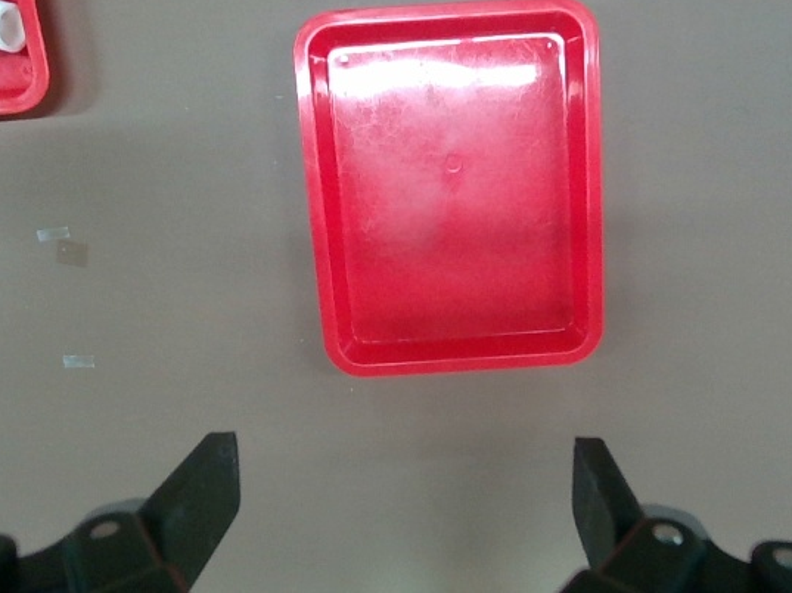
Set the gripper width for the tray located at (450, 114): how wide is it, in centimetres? 26.5
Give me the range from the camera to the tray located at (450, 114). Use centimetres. 52.9
